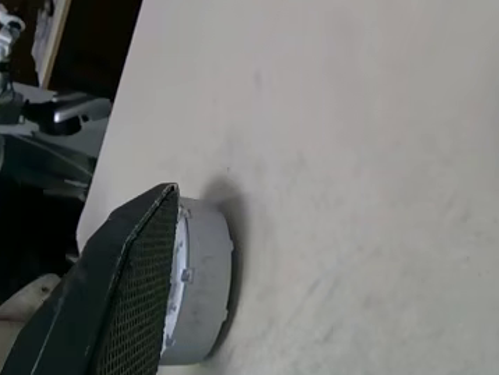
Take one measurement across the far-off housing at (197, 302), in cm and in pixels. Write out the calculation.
Actual size ~ 8.2 cm
Endpoints: (190, 363), (210, 204)
Apparent size = sqrt((210 - 190)**2 + (363 - 204)**2) = 160 px
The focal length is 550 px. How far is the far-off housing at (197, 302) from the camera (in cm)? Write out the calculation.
Depth = focal length * actual size / apparent size = 550 * 8.2 / 160 = 28.2 cm
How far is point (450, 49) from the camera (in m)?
0.186
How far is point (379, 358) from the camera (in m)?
0.180
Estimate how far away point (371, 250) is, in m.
0.196
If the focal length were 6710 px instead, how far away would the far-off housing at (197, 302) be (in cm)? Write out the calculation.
Depth = focal length * actual size / apparent size = 6710 * 8.2 / 160 = 343.9 cm
